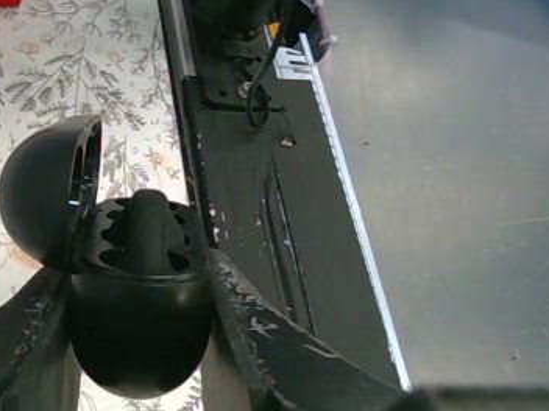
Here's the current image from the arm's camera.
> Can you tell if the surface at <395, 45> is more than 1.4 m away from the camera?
Nope
